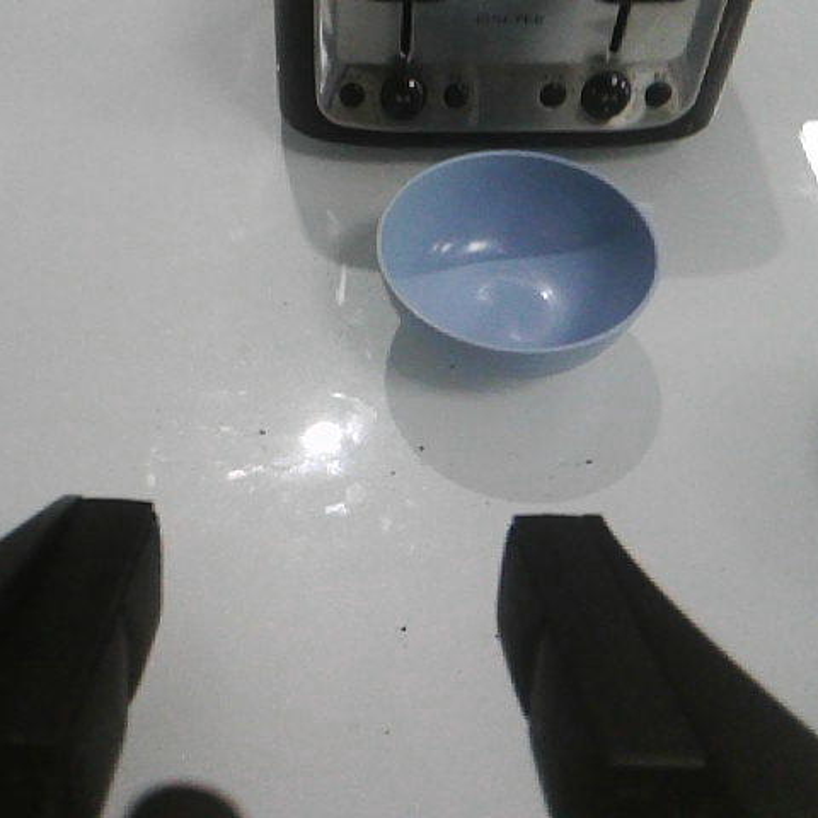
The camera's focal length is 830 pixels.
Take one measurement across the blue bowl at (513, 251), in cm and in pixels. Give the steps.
Physical size ≈ 13.4 cm
Edges: (399, 193), (638, 312)
Size in pixels = √((638 − 399)² + (312 − 193)²) = 267 px
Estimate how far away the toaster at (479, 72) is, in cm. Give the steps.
Physical size ≈ 25.3 cm
Edges: (278, 72), (726, 72)
Size in pixels = 726 − 278 = 448 px
Distance from the camera = focal length × physical size ÷ size in pixels = 830 × 25.3 ÷ 448 = 46.9 cm
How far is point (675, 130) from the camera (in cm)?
49.6
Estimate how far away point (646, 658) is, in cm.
8.5
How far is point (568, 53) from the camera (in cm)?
46.9
